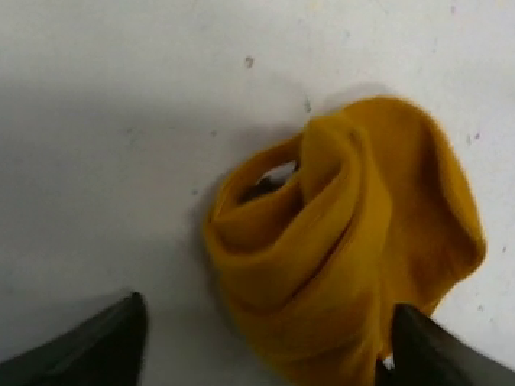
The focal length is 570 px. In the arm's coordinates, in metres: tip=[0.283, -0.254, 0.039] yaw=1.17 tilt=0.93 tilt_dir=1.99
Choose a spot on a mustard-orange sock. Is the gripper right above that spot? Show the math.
Mustard-orange sock: at (336, 236)
Where the gripper would land: (267, 313)
Gap right in the image ≈ 0.009 m
Gap up in the image ≈ 0.022 m
Image right, in the arm's axes = (cos(yaw), sin(yaw)) = (cos(1.17), sin(1.17)) = (0.390, 0.921)
Image up, in the arm's axes = (-sin(yaw), cos(yaw)) = (-0.921, 0.390)
Move = gap right * image right + gap up * image up = 0.009 * (0.390, 0.921) + 0.022 * (-0.921, 0.390) = (-0.017, 0.017) m
Target = tip + move = (0.283, -0.254) + (-0.017, 0.017) = (0.266, -0.237) m
Length of the move = sqrt((-0.017)^2 + 0.017^2) = 0.024 m
Lined up (within 0.02 m)? 0.024 >= 0.02, so no
